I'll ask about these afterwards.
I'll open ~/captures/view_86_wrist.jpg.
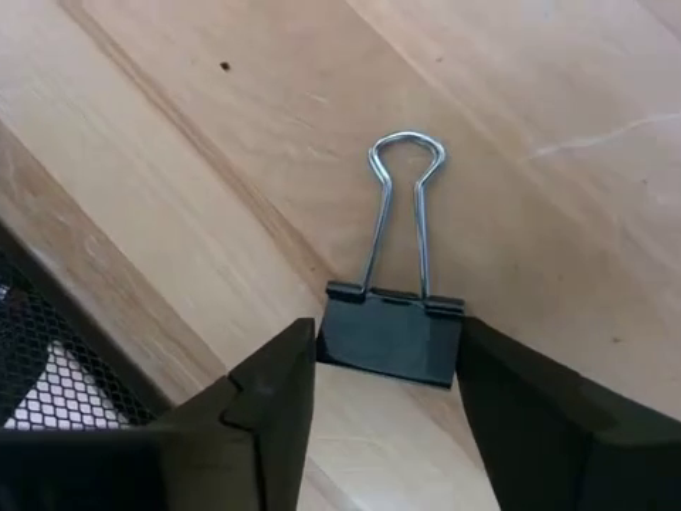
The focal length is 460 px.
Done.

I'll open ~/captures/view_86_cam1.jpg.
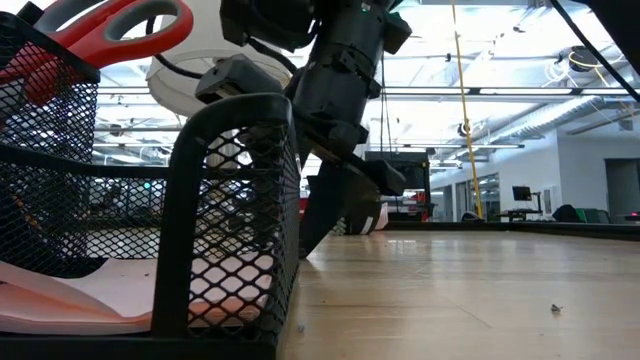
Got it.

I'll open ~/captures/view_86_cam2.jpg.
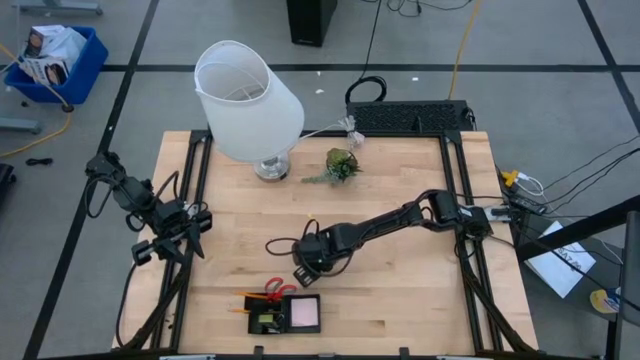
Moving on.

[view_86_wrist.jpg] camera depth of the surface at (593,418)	60 mm
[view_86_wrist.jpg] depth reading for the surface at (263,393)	67 mm
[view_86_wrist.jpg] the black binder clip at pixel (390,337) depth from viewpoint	104 mm
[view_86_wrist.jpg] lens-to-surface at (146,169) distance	115 mm
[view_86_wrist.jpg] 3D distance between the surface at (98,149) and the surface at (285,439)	89 mm
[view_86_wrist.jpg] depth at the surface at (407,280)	111 mm
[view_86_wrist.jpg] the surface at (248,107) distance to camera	108 mm
